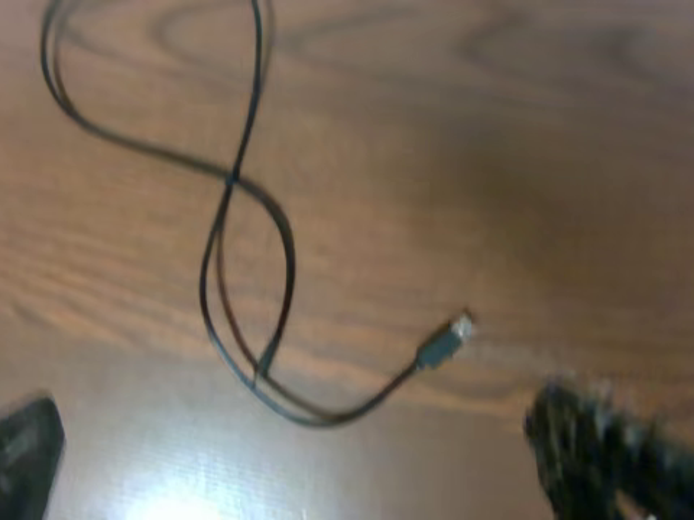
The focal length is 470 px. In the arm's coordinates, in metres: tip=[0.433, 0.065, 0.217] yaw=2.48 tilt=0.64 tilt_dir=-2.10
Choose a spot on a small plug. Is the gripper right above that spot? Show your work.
Small plug: pixel (448, 340)
Going straight down, the gripper lands at: (317, 378)
Gap right in the picture ≈ 0.085 m
Gap up in the picture ≈ 0.024 m
Picture right, in the arm's axes = (cos(yaw), sin(yaw)) = (cos(2.48), sin(2.48)) = (-0.789, 0.614)
Picture up, in the arm's axes = (-sin(yaw), cos(yaw)) = (-0.614, -0.789)
Move = gap right * picture right + gap up * picture up = 0.085 * (-0.789, 0.614) + 0.024 * (-0.614, -0.789) = (-0.082, 0.033) m
Target = tip + move = (0.433, 0.065) + (-0.082, 0.033) = (0.351, 0.098) m
Distance to move = sqrt((-0.082)^2 + 0.033^2) = 0.088 m
Lined up (within 0.02 m)? 0.088 >= 0.02, so no
